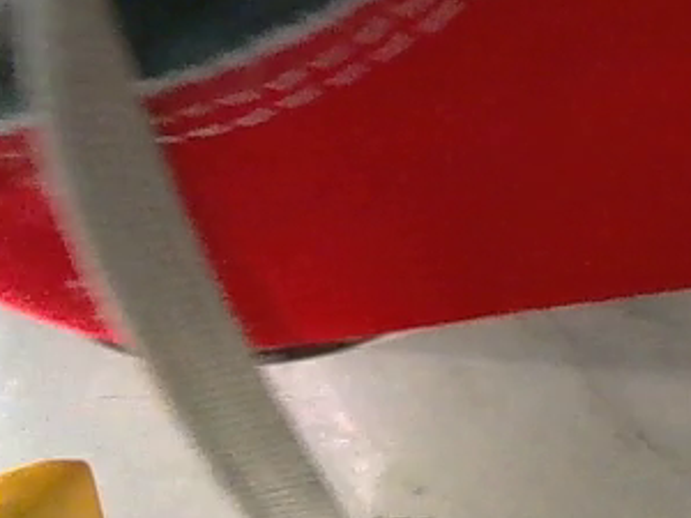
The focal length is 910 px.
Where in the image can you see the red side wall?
[590, 72]

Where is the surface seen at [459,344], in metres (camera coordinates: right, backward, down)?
(0.015, -0.123, 0.011)

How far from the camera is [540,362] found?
11.7 cm

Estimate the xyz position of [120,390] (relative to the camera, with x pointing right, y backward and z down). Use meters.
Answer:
(-0.036, -0.149, 0.021)

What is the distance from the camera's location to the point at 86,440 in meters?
0.15

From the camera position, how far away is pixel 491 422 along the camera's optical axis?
120mm

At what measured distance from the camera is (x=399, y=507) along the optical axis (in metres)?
0.13

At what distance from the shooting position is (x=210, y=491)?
0.14 m

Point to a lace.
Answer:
(132, 210)

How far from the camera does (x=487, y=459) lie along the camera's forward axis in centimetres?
12.0

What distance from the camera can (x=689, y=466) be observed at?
108 mm

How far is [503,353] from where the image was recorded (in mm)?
119
